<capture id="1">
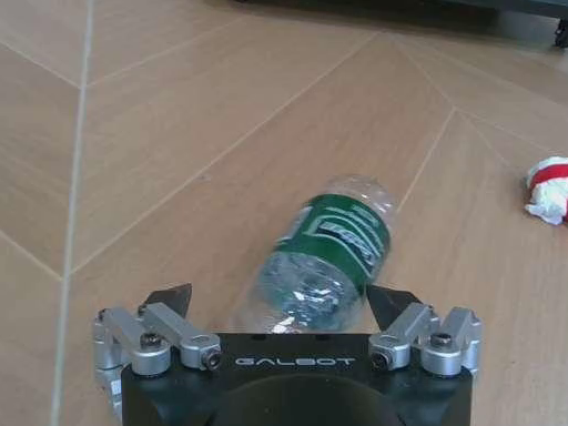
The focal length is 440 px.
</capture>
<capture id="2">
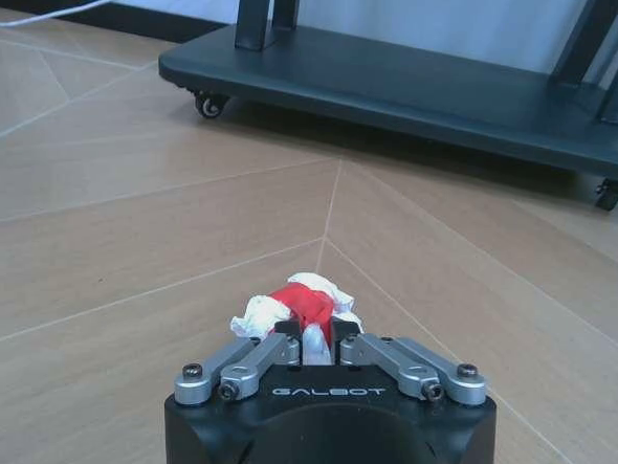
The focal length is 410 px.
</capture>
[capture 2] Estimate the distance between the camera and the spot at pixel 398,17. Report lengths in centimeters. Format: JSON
{"answer_cm": 84.0}
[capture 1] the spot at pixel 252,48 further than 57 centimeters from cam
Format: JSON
{"answer": false}
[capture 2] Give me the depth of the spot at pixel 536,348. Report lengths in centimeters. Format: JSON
{"answer_cm": 34.1}
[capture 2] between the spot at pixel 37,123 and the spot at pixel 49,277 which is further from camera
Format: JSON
{"answer": "spot at pixel 37,123"}
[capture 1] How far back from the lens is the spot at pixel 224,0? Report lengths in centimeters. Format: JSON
{"answer_cm": 50.9}
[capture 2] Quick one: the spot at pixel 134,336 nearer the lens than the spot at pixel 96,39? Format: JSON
{"answer": true}
